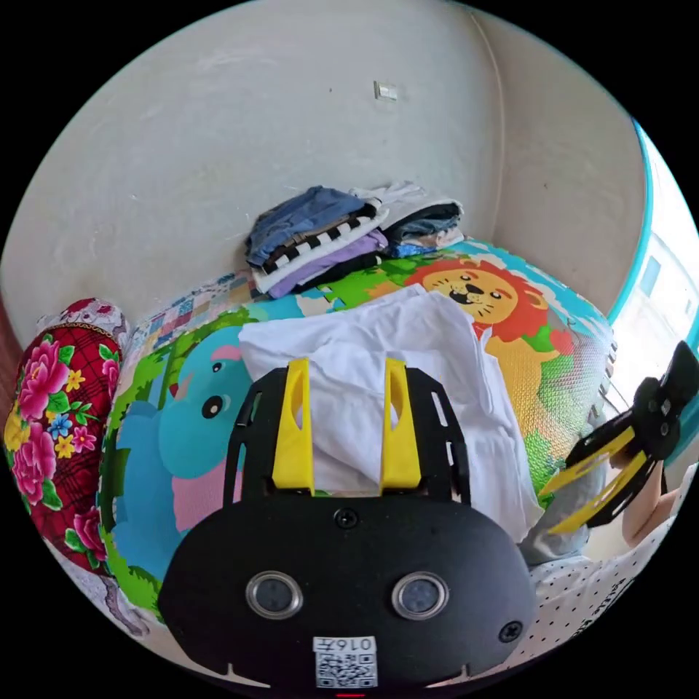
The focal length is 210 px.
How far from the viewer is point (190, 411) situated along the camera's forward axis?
292 mm

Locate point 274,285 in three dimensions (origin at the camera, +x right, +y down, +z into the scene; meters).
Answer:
(-0.195, -0.177, 0.475)

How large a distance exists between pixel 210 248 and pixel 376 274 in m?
0.582

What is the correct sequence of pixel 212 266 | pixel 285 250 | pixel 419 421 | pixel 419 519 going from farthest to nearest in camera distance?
pixel 212 266 → pixel 285 250 → pixel 419 421 → pixel 419 519

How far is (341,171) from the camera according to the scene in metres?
0.576

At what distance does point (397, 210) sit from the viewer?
20.22 inches

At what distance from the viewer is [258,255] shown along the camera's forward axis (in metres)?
0.441

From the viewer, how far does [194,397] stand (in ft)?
1.019

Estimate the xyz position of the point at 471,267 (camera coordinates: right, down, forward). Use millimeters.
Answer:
(349, -261, 510)

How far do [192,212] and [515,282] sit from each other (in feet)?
3.304

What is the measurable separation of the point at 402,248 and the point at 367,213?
0.147m

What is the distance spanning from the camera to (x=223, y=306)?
52.7 cm

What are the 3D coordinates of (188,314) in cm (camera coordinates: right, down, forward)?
(-54.8, -14.2, 54.9)

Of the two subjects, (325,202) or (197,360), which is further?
(325,202)

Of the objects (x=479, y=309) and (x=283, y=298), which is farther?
(x=283, y=298)

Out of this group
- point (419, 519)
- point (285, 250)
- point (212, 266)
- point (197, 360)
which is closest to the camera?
point (419, 519)

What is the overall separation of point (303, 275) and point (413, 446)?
0.502 meters

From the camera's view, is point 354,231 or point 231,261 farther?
point 231,261

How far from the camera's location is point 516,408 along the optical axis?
0.228m

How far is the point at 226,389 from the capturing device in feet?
1.045

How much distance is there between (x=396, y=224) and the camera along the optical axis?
0.516 meters

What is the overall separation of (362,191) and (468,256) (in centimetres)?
44.3

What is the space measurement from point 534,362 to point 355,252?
0.482 metres
